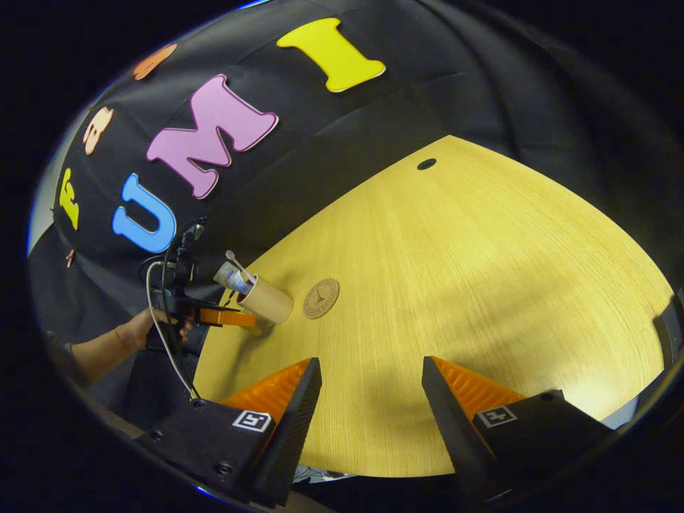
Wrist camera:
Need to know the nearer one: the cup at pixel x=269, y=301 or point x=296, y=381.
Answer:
Point x=296, y=381
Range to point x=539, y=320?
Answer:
Roughly 14.2cm
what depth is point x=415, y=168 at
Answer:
Roughly 51.3cm
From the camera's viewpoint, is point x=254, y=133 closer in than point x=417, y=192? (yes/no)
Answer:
No
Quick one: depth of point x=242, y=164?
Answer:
Roughly 57.5cm
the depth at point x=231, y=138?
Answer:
Roughly 50.5cm
